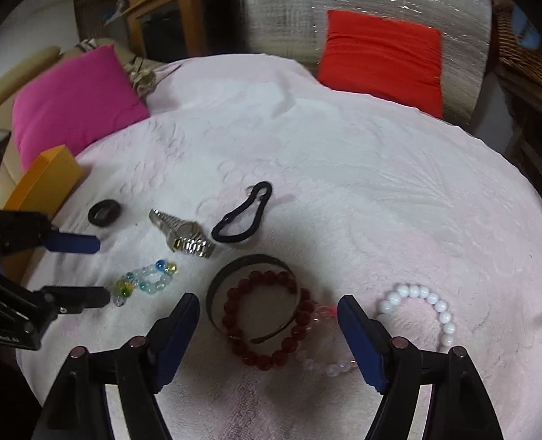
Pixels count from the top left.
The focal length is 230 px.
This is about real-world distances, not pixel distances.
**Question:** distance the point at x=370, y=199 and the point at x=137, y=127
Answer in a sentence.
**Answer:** It comes to 18.3 in.

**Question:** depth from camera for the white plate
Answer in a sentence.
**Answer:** The camera can't see the white plate from here.

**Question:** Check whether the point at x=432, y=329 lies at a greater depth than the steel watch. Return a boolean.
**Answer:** false

